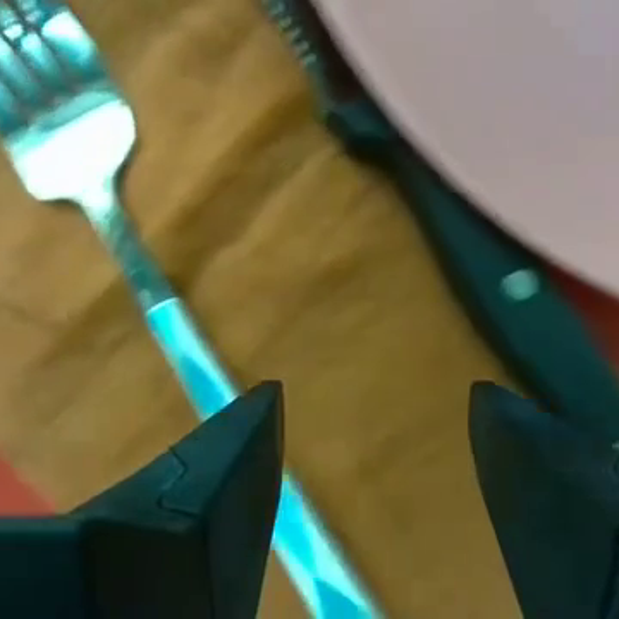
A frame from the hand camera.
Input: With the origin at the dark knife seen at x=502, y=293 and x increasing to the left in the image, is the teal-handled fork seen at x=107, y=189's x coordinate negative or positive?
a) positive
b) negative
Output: a
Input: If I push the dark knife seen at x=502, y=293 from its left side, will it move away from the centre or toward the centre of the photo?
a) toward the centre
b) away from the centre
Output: b
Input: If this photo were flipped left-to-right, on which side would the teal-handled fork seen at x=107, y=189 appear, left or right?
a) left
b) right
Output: b
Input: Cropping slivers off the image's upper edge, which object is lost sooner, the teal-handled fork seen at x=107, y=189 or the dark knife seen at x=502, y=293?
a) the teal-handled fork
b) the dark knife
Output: a
